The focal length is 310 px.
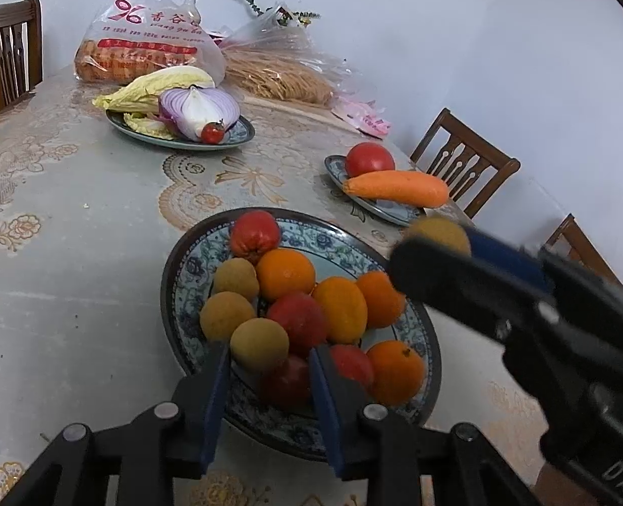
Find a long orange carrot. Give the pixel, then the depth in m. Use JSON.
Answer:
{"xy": [396, 187], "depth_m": 0.327}

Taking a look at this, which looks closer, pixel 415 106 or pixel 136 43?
pixel 136 43

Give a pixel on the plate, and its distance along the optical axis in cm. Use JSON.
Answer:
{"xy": [179, 282], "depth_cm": 14.3}

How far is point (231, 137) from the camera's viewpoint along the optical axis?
0.33 meters

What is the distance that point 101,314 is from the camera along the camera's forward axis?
12.5cm

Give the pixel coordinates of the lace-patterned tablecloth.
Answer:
[28,257]

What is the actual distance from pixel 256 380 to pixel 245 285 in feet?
0.15

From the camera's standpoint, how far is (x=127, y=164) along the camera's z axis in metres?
0.23

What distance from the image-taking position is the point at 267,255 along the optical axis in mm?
165

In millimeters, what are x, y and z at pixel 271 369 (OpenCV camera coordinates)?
(-15, 46, 116)

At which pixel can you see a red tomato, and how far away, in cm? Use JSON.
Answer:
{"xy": [370, 159], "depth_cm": 35.7}

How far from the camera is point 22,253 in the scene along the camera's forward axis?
12.1 centimetres

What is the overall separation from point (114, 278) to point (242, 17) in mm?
1101

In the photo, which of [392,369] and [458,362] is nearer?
[392,369]

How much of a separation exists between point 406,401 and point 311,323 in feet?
0.23

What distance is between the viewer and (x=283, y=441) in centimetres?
10.6

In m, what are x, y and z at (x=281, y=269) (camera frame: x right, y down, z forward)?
(-0.016, 0.008, 0.159)

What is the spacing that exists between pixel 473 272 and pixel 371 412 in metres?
0.05

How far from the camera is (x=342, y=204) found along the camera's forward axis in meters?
0.33

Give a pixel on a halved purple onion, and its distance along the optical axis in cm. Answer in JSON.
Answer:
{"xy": [200, 108], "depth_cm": 26.4}

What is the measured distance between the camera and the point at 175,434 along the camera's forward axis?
0.211ft

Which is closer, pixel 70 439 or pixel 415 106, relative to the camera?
pixel 70 439
